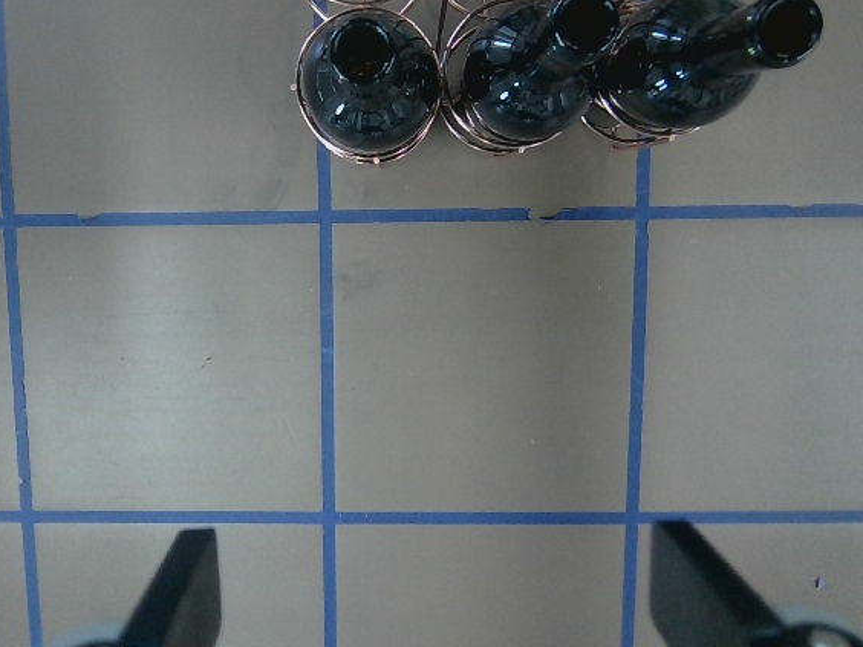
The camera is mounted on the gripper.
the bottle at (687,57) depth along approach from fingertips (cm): 20
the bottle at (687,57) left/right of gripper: right
